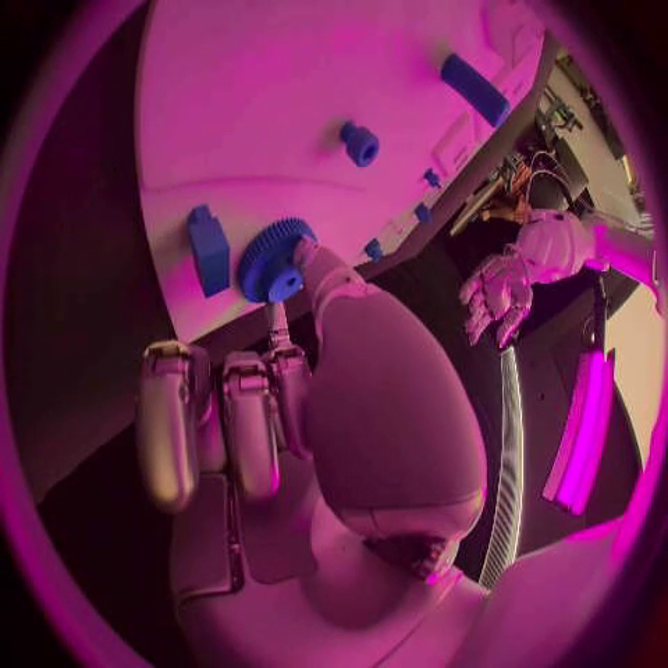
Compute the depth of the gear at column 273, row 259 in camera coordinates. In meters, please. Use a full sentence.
In this image, the depth of the gear at column 273, row 259 is roughly 0.110 m.

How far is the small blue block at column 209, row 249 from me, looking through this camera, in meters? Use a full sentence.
Relative to the camera, the small blue block at column 209, row 249 sits at a depth of 0.057 m.

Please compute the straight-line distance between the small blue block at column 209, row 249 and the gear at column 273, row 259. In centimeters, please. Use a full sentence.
The Euclidean distance from the small blue block at column 209, row 249 to the gear at column 273, row 259 measures 5.5 cm.

